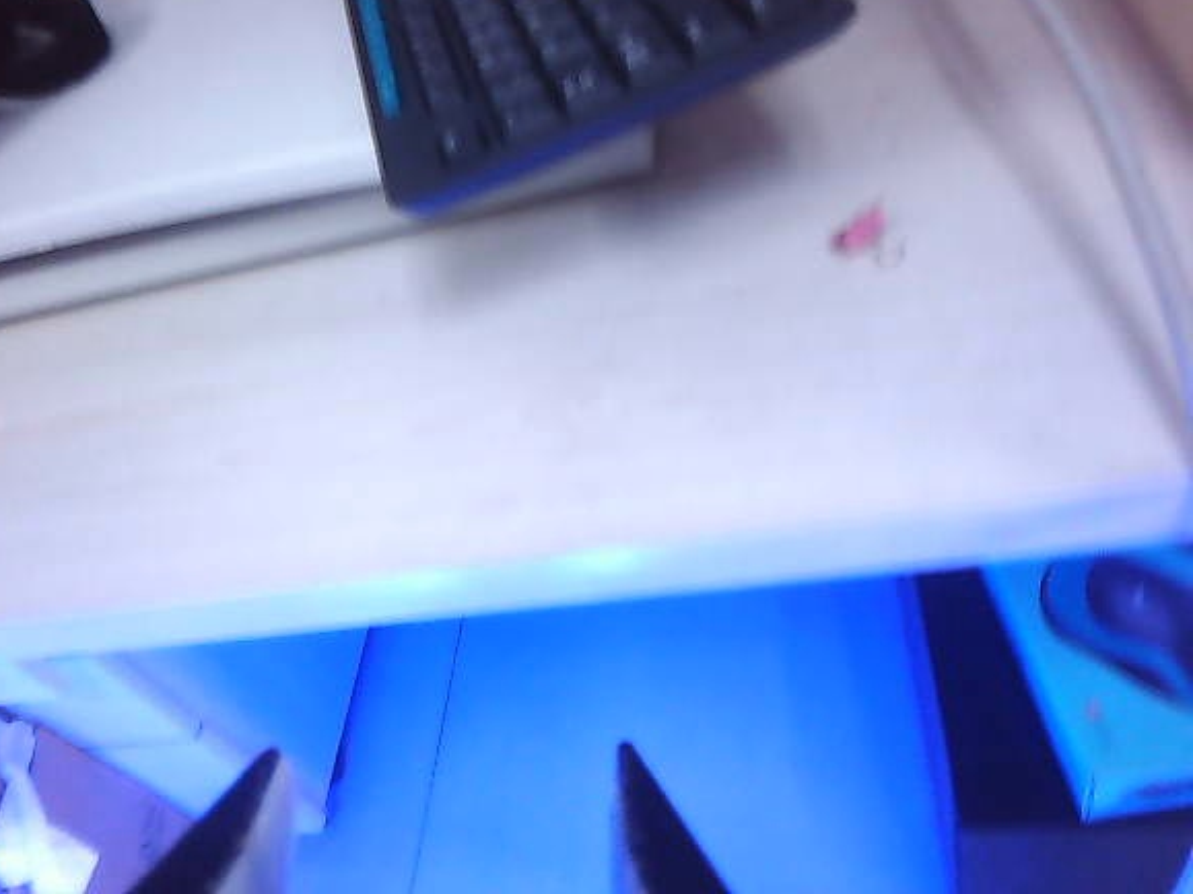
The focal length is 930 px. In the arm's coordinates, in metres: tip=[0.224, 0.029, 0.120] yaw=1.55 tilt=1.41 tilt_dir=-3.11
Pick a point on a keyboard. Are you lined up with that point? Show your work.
Keyboard: at (555, 19)
Going straight down, the gripper lands: below the image
Offset right in the image: about 0.002 m
Offset up in the image: about 0.256 m
Image right, in the arm's axes = (cos(yaw), sin(yaw)) = (cos(1.55), sin(1.55)) = (0.021, 1.000)
Image up, in the arm's axes = (-sin(yaw), cos(yaw)) = (-1.000, 0.021)
Move = offset right * image right + offset up * image up = 0.002 * (0.021, 1.000) + 0.256 * (-1.000, 0.021) = (-0.256, 0.007) m
New position = tip + move = (0.224, 0.029) + (-0.256, 0.007) = (-0.032, 0.036) m
Length of the move = sqrt((-0.256)^2 + 0.007^2) = 0.256 m
Lined up (within 0.02 m)? 0.256 >= 0.02, so no
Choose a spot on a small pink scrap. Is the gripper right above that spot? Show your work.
Small pink scrap: at (862, 233)
Going straight down, the gripper lands: below the image
Offset right in the image: about 0.079 m
Offset up in the image: about 0.216 m
Image right, in the arm's axes = (cos(yaw), sin(yaw)) = (cos(1.55), sin(1.55)) = (0.021, 1.000)
Image up, in the arm's axes = (-sin(yaw), cos(yaw)) = (-1.000, 0.021)
Move = offset right * image right + offset up * image up = 0.079 * (0.021, 1.000) + 0.216 * (-1.000, 0.021) = (-0.214, 0.084) m
New position = tip + move = (0.224, 0.029) + (-0.214, 0.084) = (0.010, 0.113) m
Length of the move = sqrt((-0.214)^2 + 0.084^2) = 0.230 m
Lined up (within 0.02 m)? 0.230 >= 0.02, so no
